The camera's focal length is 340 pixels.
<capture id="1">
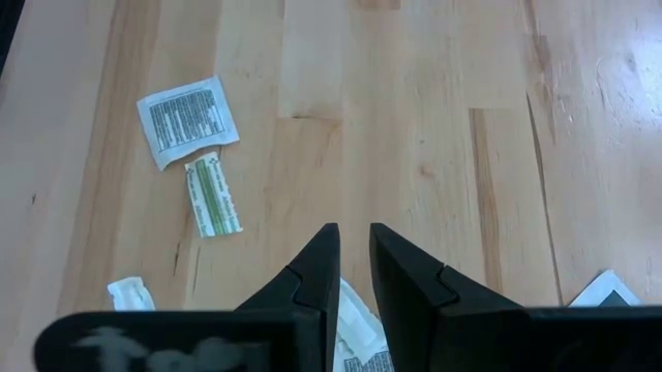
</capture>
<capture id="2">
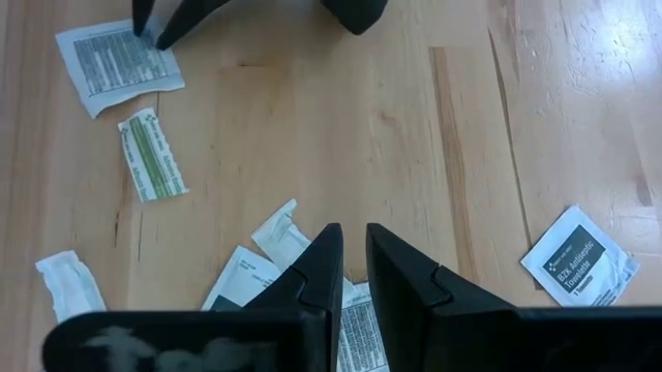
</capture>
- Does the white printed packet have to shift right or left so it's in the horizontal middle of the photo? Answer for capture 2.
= left
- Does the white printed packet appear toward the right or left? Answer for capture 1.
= left
